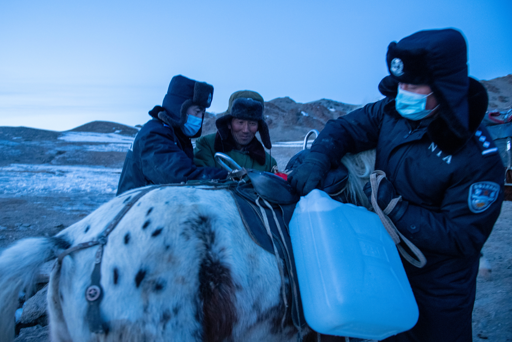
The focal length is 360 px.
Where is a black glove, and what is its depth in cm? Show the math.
Location: (310, 173)
Endpoints: (295, 189), (325, 155)
Size in pixels = √((325 - 295)² + (189 - 155)²) = 45 px
Real size ≈ 16.3 cm
Distance = focal length · real size / size in pixels = 360 · 16.3 / 45 = 130.4 cm
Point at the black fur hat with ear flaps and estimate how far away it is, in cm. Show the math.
Location: (442, 79)
Endpoints: (413, 34), (467, 139)
Size in pixels = √((467 - 413)² + (139 - 34)²) = 118 px
Real size ≈ 35.9 cm
Distance = focal length · real size / size in pixels = 360 · 35.9 / 118 = 109.5 cm
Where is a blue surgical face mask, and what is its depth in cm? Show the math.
Location: (411, 104)
Endpoints: (396, 96), (428, 114)
Size in pixels = √((428 - 396)² + (114 - 96)²) = 37 px
Real size ≈ 12.2 cm
Distance = focal length · real size / size in pixels = 360 · 12.2 / 37 = 118.7 cm
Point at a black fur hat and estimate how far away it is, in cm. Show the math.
Location: (183, 100)
Endpoints: (159, 118), (207, 83)
Size in pixels = √((207 - 159)² + (118 - 83)²) = 59 px
Real size ≈ 29.6 cm
Distance = focal length · real size / size in pixels = 360 · 29.6 / 59 = 180.6 cm
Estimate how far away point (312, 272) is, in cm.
103.0
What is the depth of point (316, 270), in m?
1.02
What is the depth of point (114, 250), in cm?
92.9
